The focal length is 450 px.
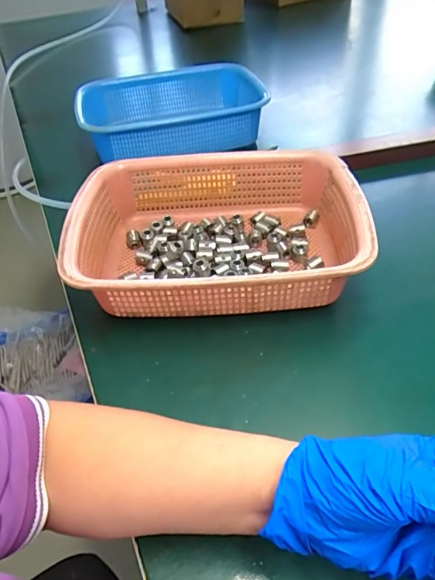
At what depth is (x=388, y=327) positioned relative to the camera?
429 millimetres

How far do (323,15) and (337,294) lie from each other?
3.807 ft

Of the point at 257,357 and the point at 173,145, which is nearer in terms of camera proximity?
the point at 257,357

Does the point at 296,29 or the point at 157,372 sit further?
the point at 296,29

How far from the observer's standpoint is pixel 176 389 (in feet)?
1.31

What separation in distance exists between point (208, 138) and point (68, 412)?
501mm

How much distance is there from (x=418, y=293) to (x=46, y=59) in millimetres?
1267

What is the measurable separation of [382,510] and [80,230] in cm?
37.2

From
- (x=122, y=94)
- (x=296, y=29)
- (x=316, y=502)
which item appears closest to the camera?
(x=316, y=502)

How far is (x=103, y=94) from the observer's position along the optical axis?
2.634 ft

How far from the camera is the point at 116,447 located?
0.29m

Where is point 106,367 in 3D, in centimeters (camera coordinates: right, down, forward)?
(-10.2, 7.1, 41.3)

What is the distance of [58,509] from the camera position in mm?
287

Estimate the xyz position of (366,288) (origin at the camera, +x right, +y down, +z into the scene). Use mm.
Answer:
(154, -2, 462)

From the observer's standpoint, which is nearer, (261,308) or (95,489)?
(95,489)

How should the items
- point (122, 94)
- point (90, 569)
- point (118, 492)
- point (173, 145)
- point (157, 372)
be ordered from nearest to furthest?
point (118, 492), point (157, 372), point (90, 569), point (173, 145), point (122, 94)

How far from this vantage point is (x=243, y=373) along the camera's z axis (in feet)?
1.32

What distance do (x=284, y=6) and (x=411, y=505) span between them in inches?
58.38

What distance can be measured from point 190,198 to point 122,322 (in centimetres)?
19.7

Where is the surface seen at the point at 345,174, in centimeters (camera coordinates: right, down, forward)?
(13.9, -12.5, 48.5)

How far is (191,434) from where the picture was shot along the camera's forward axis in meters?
0.29

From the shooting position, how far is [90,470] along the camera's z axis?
10.96 inches

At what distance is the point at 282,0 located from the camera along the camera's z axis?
1.32 meters
